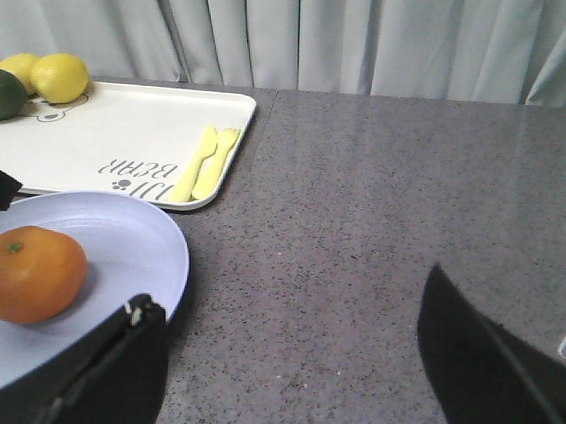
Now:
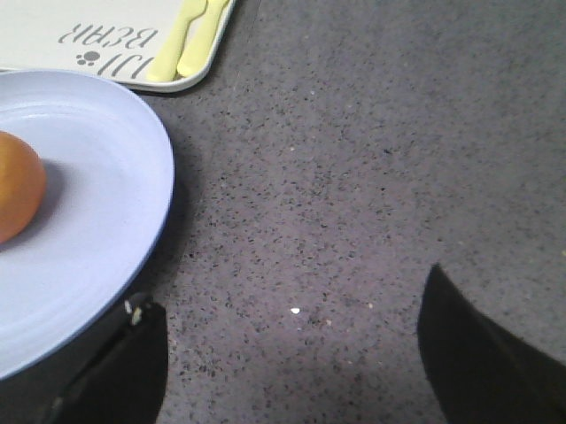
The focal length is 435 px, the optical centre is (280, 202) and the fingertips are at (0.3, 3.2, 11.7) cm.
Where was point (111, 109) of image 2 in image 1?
[139, 220]
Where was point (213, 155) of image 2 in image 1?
[216, 257]
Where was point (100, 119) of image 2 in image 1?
[130, 228]
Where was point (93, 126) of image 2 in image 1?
[124, 233]
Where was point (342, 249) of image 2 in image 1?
[317, 329]
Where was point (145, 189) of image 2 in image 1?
[163, 281]
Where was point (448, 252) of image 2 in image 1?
[400, 333]
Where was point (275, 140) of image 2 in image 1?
[266, 247]
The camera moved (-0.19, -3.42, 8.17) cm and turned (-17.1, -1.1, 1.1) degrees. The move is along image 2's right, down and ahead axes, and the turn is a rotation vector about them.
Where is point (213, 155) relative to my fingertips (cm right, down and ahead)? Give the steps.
In image 1: (216, 257)
Lens distortion: small
Without the rotation = (216, 257) rotated by (17.1, 1.1, -1.1) degrees = (224, 127)
Parallax in y = 127 - 155 = -28 px
Pixels from centre = 127 - 202 = -75 px
Depth = (focal length * move down - pixels from centre * move ahead) / parallax = (435 * (-3.42) - (-75) * 8.17) / (-28) = (-1487.7 - (-612.75)) / (-28) = -874.95 / (-28) = 31.2 cm
Right of the camera = (x - centre x) * depth / focal length = (213 - 280) * 31.2 / 435 = -4.8 cm
Down from the camera = (y - centre y) * depth / focal length = (155 - 202) * 31.2 / 435 = -3.4 cm
Offset = (right, down, depth) - fingertips = (-4.8, -3.4, 31.2) - (0.3, 3.2, 11.7) = (-5.1, -6.6, 19.5) cm
Between the fingers? no
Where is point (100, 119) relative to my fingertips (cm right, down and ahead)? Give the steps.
In image 1: (130, 228)
Lens distortion: small
Without the rotation = (130, 228) rotated by (17.1, 1.1, -1.1) degrees = (135, 99)
Parallax in x = 135 - 100 = 35 px
Pixels from centre = 135 - 280 = -145 px
Depth = (focal length * move right - pixels from centre * move ahead) / parallax = (435 * (-0.19) - (-145) * 8.17) / 35 = (-82.65 - (-1184.65)) / 35 = 1102 / 35 = 31.5 cm
Right of the camera = (x - centre x) * depth / focal length = (100 - 280) * 31.5 / 435 = -13.0 cm
Down from the camera = (y - centre y) * depth / focal length = (119 - 202) * 31.5 / 435 = -6.0 cm
Offset = (right, down, depth) - fingertips = (-13.0, -6.0, 31.5) - (0.3, 3.2, 11.7) = (-13.3, -9.2, 19.8) cm
Between the fingers? no
